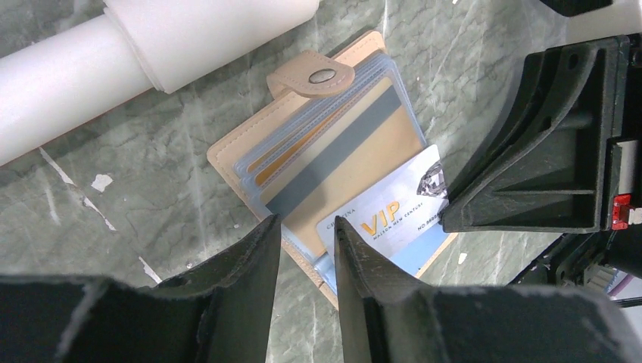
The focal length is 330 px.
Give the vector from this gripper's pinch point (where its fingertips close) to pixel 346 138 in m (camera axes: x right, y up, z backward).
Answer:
(0.019, 0.040, -0.014)

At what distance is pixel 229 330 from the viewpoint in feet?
0.219

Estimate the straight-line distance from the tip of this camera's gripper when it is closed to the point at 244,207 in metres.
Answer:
0.034

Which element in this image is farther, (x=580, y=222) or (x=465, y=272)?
(x=465, y=272)

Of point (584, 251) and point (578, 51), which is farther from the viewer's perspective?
point (584, 251)

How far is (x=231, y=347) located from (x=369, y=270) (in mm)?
37

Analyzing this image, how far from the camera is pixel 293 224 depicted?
0.164 m

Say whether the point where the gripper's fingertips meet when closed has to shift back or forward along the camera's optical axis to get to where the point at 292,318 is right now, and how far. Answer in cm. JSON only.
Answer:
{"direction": "forward", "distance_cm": 4.7}

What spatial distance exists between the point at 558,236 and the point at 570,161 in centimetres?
17.9

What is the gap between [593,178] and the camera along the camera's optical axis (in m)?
0.173

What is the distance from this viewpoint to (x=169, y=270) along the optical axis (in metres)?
0.154

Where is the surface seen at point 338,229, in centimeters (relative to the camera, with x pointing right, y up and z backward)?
(0.7, -1.7, -12.3)

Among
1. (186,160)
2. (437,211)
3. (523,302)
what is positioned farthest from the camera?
(437,211)

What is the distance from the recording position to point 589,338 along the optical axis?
0.030m

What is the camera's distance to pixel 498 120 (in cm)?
23.0

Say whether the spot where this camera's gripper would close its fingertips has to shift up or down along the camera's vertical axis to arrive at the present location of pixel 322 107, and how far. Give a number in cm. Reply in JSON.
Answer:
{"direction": "up", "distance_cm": 5.3}

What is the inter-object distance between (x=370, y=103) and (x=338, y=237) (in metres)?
0.078

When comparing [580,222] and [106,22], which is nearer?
[106,22]

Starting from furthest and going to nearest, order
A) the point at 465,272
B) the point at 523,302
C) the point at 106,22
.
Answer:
the point at 465,272 → the point at 106,22 → the point at 523,302

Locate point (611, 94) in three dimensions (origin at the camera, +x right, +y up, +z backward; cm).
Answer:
(14.4, 4.4, -16.0)

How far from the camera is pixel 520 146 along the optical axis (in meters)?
0.182

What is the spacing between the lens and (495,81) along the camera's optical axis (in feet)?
0.715

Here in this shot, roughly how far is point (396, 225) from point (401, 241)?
0.54 inches

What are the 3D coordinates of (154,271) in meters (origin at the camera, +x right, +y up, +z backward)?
(-0.077, -0.041, -0.151)

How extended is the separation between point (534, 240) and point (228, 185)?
0.289 m

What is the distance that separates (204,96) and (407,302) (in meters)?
0.127

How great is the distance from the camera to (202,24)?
0.104m
